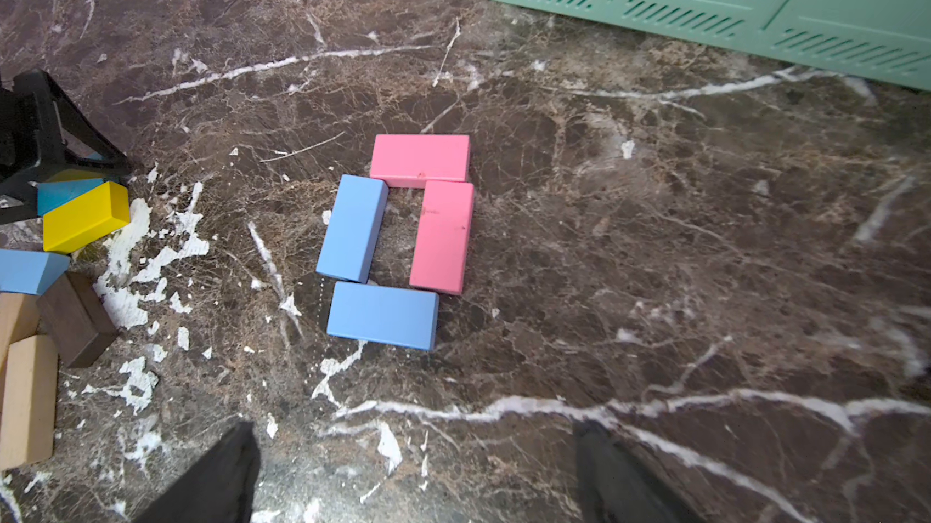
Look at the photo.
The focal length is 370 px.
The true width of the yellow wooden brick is 0.034 m.
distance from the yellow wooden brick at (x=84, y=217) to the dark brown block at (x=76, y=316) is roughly 0.069 m
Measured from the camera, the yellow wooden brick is 0.272 m away.
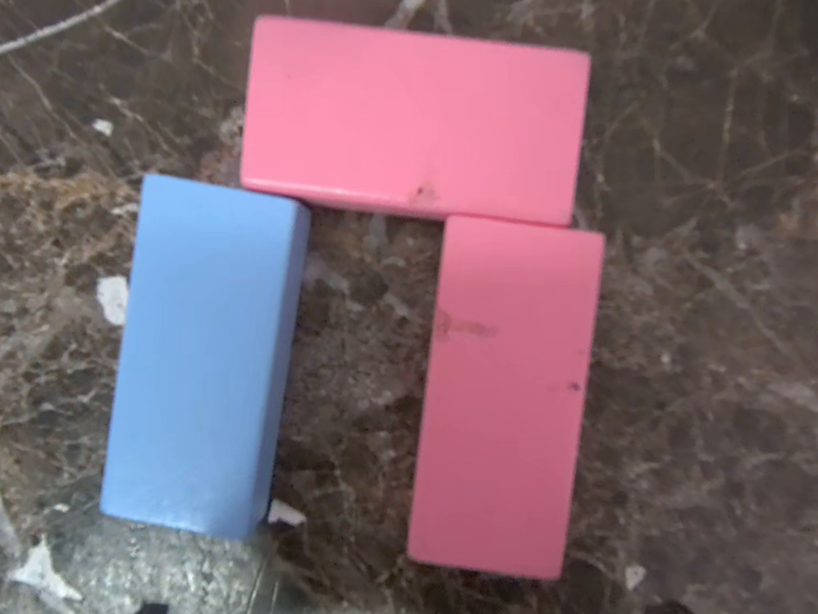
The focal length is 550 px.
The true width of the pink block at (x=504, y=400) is 0.029 m.
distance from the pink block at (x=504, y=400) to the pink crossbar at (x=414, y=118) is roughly 0.050 m
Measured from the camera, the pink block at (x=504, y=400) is 0.101 m away.
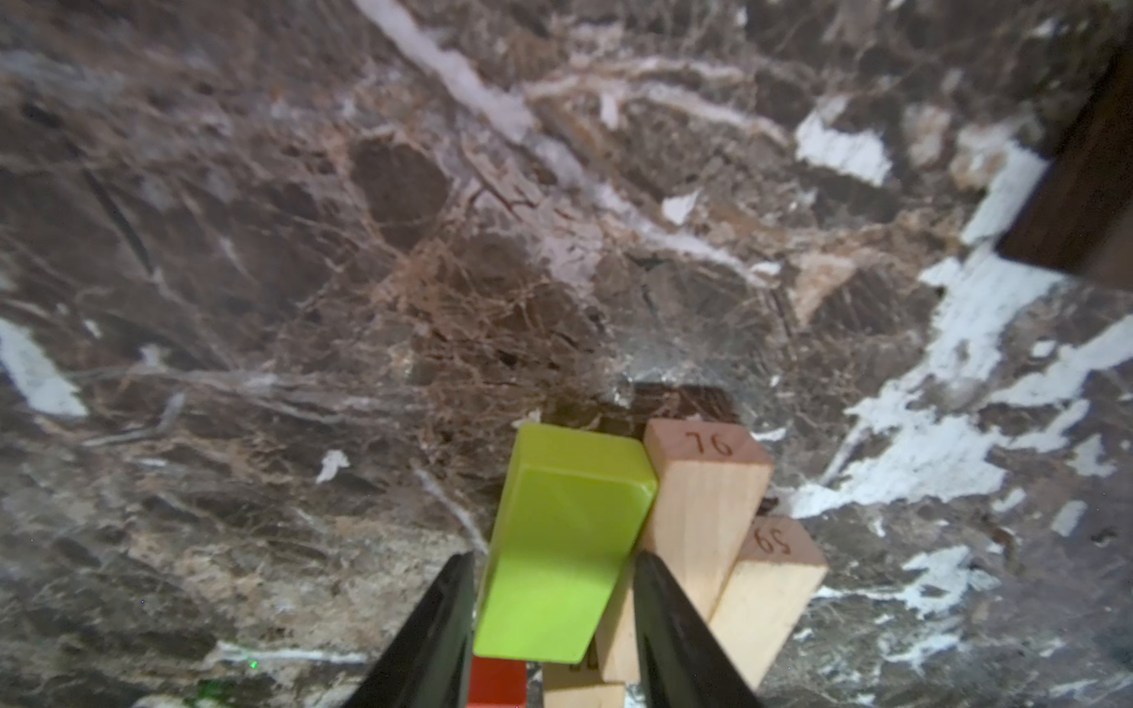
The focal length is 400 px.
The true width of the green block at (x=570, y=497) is 0.030 m.
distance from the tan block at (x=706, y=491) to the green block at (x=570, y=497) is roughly 0.030 m
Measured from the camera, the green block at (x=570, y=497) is 0.080 m away.
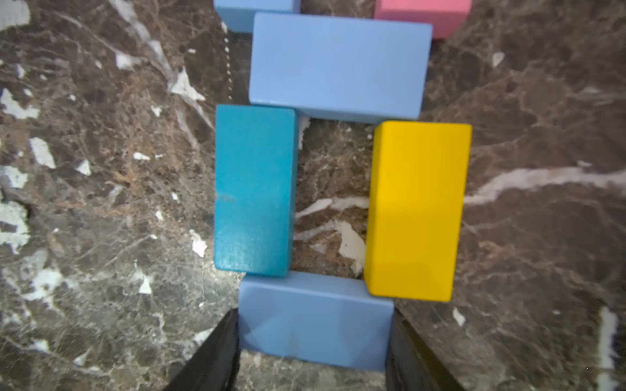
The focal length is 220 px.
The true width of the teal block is 0.031 m.
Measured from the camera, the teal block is 0.083 m away.
